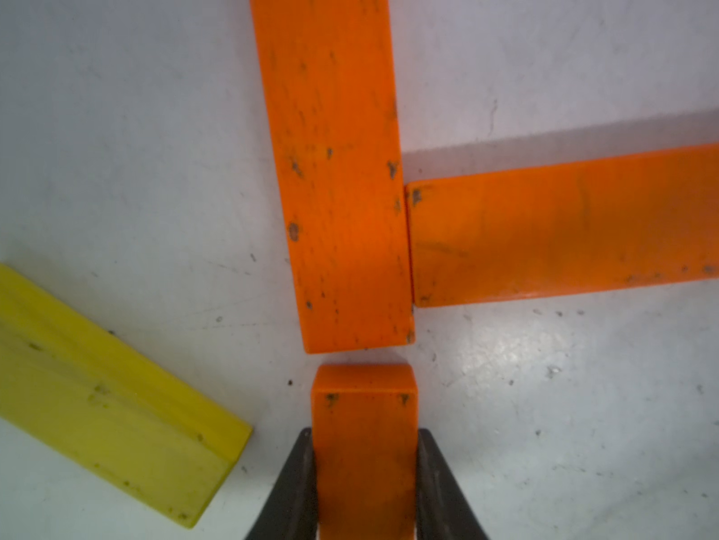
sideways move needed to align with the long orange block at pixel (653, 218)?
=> 2.5 in right
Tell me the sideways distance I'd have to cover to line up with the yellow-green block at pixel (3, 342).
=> 3.5 in left
